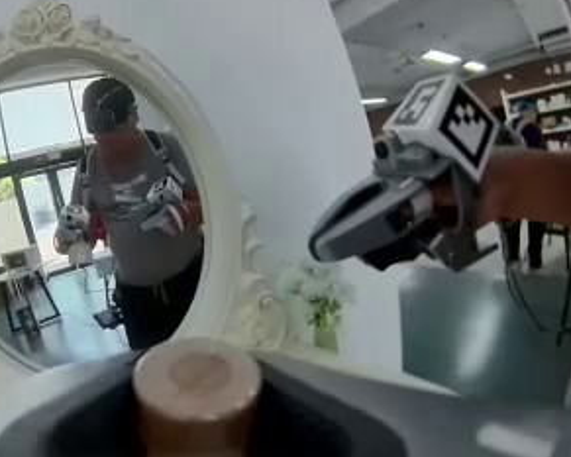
### Depth estimate for the surface at (289, 87), please.
(A) 677.1cm
(B) 320.0cm
(C) 151.3cm
(D) 71.5cm
D

### Who's closer to the camera, the surface at (26, 240) or the surface at (420, 185)?
(A) the surface at (26, 240)
(B) the surface at (420, 185)
B

### Tell me the distance from the viewpoint to the surface at (413, 128).
(A) 26.1cm
(B) 7.3cm
(C) 13.8cm
A

### Is the surface at (101, 118) at less than 20cm from the camera?
(A) No
(B) Yes
A

